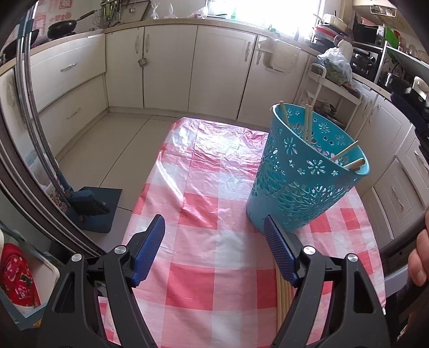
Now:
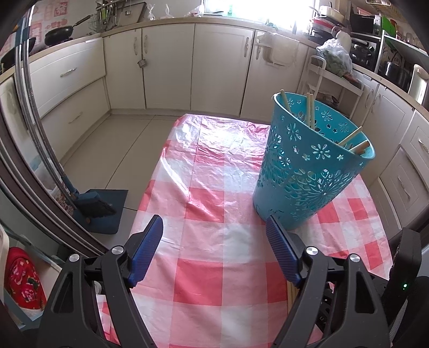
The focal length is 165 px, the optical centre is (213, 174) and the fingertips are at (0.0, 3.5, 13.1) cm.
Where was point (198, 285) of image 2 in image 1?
[189, 289]
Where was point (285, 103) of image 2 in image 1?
[284, 114]
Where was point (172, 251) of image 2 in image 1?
[165, 256]
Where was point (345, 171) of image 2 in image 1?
[339, 185]
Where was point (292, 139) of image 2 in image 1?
[288, 153]
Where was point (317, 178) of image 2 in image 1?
[310, 191]
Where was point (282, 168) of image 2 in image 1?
[276, 180]
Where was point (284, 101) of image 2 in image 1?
[282, 112]
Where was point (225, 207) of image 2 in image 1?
[218, 213]
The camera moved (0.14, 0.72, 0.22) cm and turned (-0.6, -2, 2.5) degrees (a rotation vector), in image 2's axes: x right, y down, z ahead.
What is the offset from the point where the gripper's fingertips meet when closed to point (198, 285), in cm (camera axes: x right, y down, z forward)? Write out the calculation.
Same point in image 1: (189, 289)
Lens distortion: too large to triangulate
Depth ~ 15.6 cm
Right of the camera ~ -1.7 cm
Down from the camera ~ 12.7 cm
Offset = (right, down, depth) - fingertips = (-1.7, 12.7, 15.6) - (0.0, 3.5, 13.1) = (-1.7, 9.2, 2.5) cm
Between the fingers? no
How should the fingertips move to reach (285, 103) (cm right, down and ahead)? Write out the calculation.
Same point in image 1: (284, 114)
Lens distortion: too large to triangulate
Depth ~ 16.8 cm
Right of the camera ~ 8.5 cm
Down from the camera ~ -8.3 cm
Offset = (right, down, depth) - fingertips = (8.5, -8.3, 16.8) - (0.0, 3.5, 13.1) = (8.5, -11.8, 3.7) cm
Between the fingers? no
